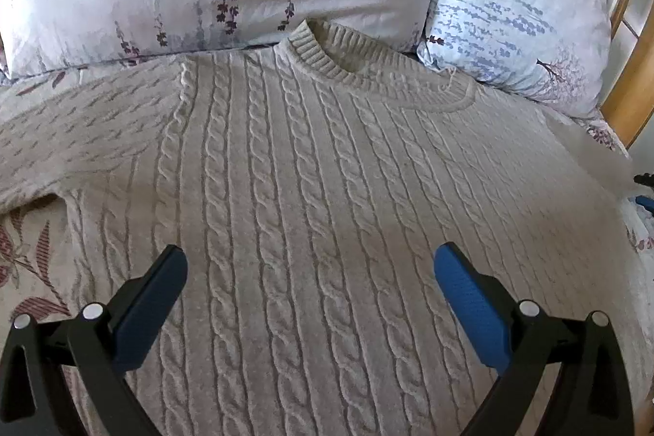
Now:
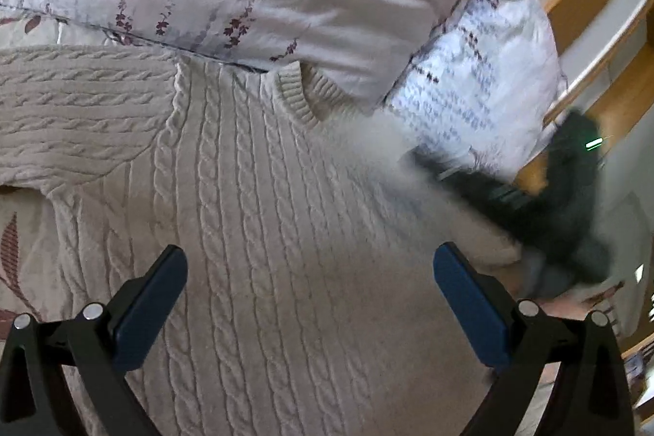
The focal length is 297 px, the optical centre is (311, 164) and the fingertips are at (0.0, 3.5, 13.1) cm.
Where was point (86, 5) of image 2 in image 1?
[92, 47]
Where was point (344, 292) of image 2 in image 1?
[387, 249]
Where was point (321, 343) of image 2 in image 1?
[351, 314]
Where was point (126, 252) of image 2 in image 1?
[121, 229]
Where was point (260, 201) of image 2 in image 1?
[275, 162]
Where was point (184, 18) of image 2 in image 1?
[175, 22]
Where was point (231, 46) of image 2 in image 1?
[232, 30]
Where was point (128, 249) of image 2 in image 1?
[124, 226]
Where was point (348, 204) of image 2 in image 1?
[392, 147]
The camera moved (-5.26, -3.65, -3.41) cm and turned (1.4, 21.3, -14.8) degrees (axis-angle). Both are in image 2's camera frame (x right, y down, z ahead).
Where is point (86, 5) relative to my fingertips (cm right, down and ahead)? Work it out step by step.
In image 1: (92, 47)
Lens distortion: significant, but it mostly cancels in the depth
Without the rotation = (92, 47) rotated by (-1.4, -21.3, 14.8) degrees = (-85, -88)
Shift in x = -85 - 86 = -171 px
Pixels from centre = -85 - 311 = -396 px
Depth = (focal length * move right - pixels from centre * move ahead) / shift = (297 * (-5.26) - (-396) * (-3.41)) / (-171) = (-1562.22 - 1350.36) / (-171) = -2912.58 / (-171) = 17.0 cm
Right of the camera ≈ -19.2 cm
Down from the camera ≈ -13.5 cm
Offset = (right, down, depth) - fingertips = (-19.2, -13.5, 17.0) - (0.0, 3.5, 13.1) = (-19.2, -17.0, 3.9) cm
Between the fingers? no
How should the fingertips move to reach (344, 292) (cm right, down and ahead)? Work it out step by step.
In image 1: (387, 249)
Lens distortion: small
Without the rotation = (387, 249) rotated by (-1.4, -21.3, 14.8) degrees = (251, 258)
Shift in x = 251 - 344 = -93 px
Pixels from centre = 251 - 311 = -60 px
Depth = (focal length * move right - pixels from centre * move ahead) / shift = (297 * (-5.26) - (-60) * (-3.41)) / (-93) = (-1562.22 - 204.6) / (-93) = -1766.82 / (-93) = 19.0 cm
Right of the camera ≈ 2.2 cm
Down from the camera ≈ 8.7 cm
Offset = (right, down, depth) - fingertips = (2.2, 8.7, 19.0) - (0.0, 3.5, 13.1) = (2.2, 5.2, 5.9) cm
Between the fingers? no
